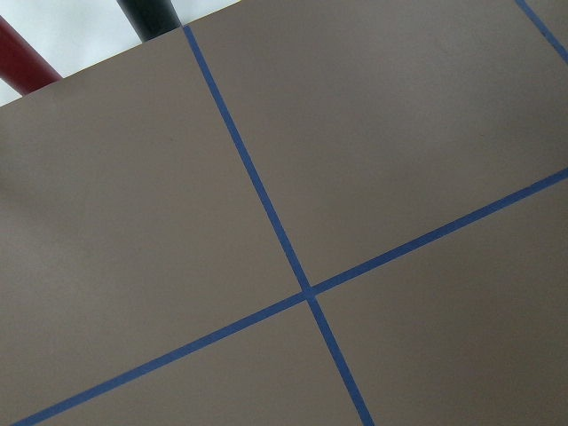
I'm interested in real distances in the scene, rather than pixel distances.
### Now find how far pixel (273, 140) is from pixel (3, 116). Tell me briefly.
That's roughly 0.365 metres.

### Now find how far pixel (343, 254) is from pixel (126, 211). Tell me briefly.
That's roughly 0.258 metres.

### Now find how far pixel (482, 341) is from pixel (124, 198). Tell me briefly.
That's roughly 0.424 metres.

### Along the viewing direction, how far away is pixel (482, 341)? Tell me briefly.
The depth is 0.413 metres.

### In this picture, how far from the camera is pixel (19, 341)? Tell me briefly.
Its depth is about 0.455 metres.

